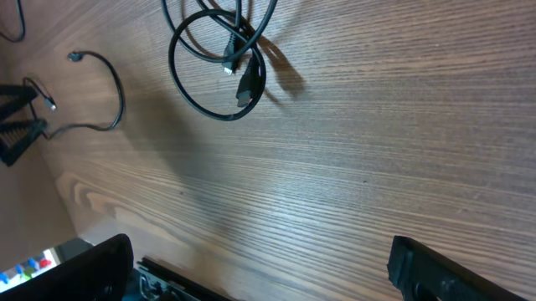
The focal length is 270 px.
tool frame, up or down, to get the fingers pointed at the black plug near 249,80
In the gripper's frame, the vertical direction toward the black plug near 249,80 is up.
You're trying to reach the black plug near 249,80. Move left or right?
To line up with the black plug near 249,80, the gripper must shift left.
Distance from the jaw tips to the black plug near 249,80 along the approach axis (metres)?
Ignoring sideways offset, the black plug near 249,80 is ahead of the fingertips along the gripper's pointing direction by 0.172 m.
